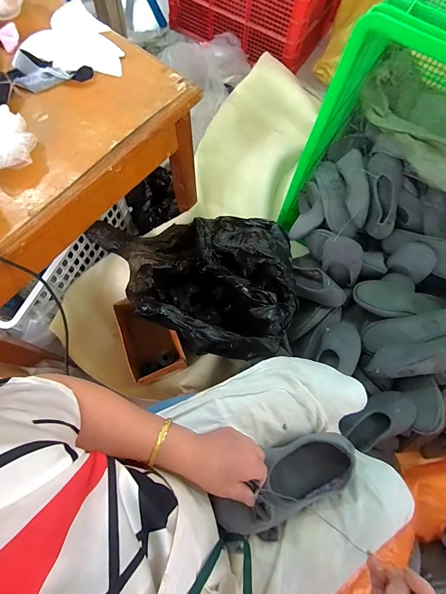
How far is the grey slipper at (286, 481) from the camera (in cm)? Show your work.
Edges: (216, 521), (351, 444)
Physical size across the view: about 23.6 cm
Size in the image = sqrt((351 - 216)^2 + (521 - 444)^2) = 155 px
Focal length: about 310 px
Depth = focal length * physical size / size in the image = 310 * 23.6 / 155 = 47.2 cm
